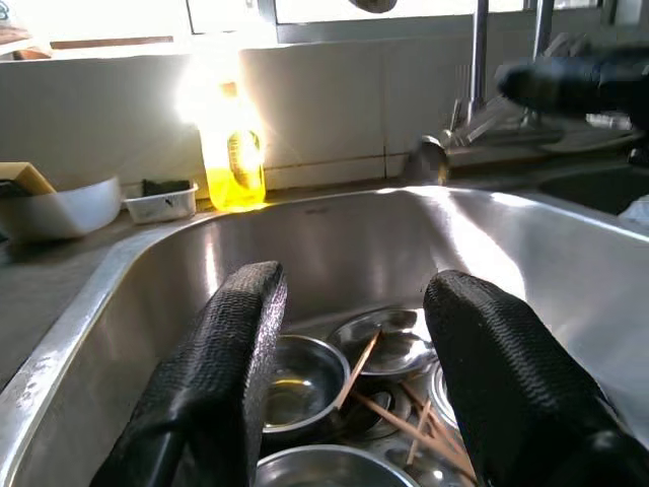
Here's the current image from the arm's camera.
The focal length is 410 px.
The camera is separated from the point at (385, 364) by five hundred nineteen millimetres.
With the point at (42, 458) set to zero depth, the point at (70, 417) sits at thirty-five millimetres.
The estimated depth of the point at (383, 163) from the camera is six hundred twenty millimetres.
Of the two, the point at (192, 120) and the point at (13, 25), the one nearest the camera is the point at (192, 120).
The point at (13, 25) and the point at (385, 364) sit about eight hundred twenty-four millimetres from each other.
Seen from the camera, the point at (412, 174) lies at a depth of six hundred twenty-two millimetres.
